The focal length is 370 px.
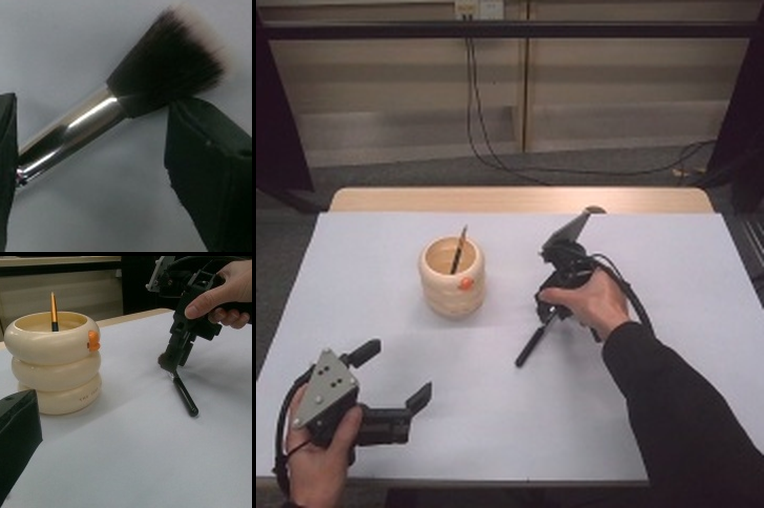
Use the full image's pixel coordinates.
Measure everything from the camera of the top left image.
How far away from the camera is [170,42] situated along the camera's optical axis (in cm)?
9.1

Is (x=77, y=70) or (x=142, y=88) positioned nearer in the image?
(x=142, y=88)

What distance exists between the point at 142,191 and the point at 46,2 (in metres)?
0.067

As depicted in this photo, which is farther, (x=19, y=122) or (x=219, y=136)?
(x=19, y=122)

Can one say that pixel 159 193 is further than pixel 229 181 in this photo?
Yes

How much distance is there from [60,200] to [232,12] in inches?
3.08

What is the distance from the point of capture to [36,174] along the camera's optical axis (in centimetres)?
9.9

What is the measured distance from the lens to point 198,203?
0.082 metres

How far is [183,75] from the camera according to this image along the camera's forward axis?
0.092 metres

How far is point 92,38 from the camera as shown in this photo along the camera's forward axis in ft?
0.364

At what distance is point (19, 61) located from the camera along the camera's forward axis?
112 millimetres

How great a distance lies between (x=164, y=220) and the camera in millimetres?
123

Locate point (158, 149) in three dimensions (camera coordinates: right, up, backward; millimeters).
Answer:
(9, -7, -118)

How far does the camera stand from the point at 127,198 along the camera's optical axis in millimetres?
122

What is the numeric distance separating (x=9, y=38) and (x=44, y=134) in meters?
0.036

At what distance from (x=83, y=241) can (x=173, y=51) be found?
0.070 meters

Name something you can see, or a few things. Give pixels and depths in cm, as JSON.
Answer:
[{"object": "makeup brush", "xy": [100, 119], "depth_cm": 9.9}]

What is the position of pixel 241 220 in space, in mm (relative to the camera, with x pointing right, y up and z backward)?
(21, -17, -74)
